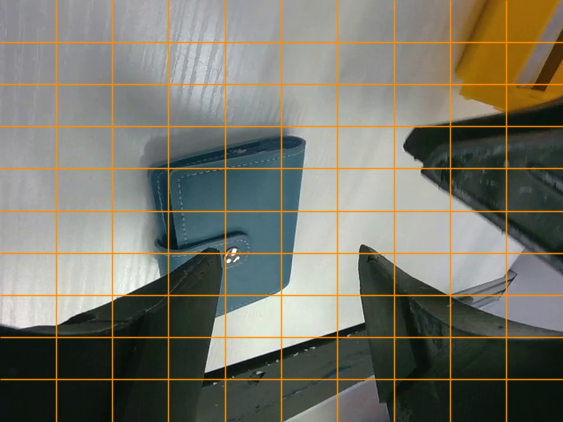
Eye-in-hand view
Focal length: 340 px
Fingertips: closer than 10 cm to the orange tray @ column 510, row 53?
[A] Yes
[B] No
B
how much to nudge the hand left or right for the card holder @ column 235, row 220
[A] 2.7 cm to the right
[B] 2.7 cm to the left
B
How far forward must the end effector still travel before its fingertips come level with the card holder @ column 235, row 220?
2.6 cm.
